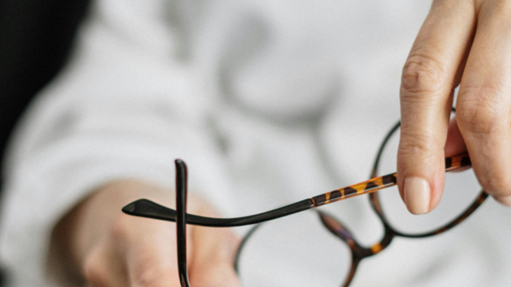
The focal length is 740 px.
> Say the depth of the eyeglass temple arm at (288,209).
~23.5 centimeters
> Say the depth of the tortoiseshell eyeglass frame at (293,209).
~23.5 centimeters
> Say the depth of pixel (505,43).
~23.5 centimeters
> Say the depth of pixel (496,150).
~24.0 centimeters
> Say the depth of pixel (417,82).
~23.8 centimeters
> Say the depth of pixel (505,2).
~24.2 centimeters
